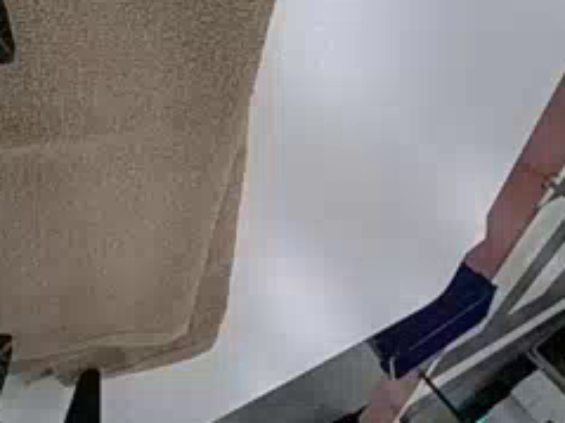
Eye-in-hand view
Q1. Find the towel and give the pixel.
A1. (98, 178)

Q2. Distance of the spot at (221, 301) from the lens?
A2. approx. 427 mm

